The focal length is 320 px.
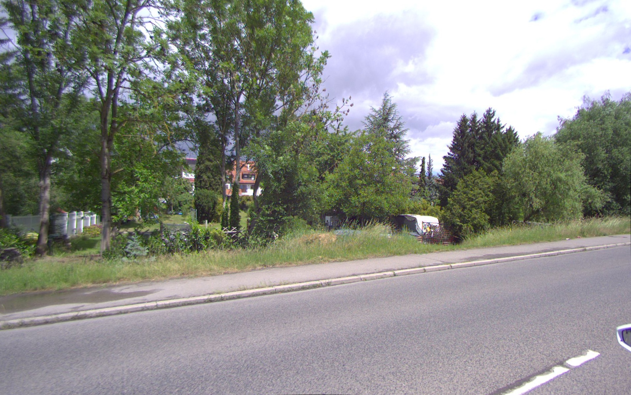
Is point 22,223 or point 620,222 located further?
point 620,222

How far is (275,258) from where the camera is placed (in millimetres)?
8613

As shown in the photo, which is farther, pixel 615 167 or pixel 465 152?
pixel 465 152

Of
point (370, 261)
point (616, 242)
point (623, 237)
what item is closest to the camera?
point (370, 261)

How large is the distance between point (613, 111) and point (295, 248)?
124 feet

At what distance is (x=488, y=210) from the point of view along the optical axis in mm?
23152

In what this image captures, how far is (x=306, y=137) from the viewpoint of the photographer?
41.1 feet

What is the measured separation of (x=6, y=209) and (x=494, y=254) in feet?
70.6

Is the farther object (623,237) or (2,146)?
(2,146)

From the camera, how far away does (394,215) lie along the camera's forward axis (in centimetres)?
2921

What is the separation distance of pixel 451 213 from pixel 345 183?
10.7 m

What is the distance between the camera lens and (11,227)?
14572mm

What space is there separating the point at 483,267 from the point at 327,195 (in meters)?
18.1

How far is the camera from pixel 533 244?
507 inches

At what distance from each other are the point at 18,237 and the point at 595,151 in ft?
139

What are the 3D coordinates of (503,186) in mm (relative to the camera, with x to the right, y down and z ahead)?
(14251, -973, 24860)

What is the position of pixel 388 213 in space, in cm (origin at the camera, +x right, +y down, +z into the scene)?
(659, 126, 3019)

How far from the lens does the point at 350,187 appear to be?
86.3ft

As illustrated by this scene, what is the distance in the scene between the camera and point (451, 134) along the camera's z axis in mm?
50732

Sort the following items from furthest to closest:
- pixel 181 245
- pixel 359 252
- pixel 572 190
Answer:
pixel 572 190, pixel 181 245, pixel 359 252

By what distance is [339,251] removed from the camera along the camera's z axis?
979cm

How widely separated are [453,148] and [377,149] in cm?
2505

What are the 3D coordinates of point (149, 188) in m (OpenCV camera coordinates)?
(-9.26, -0.59, 17.81)
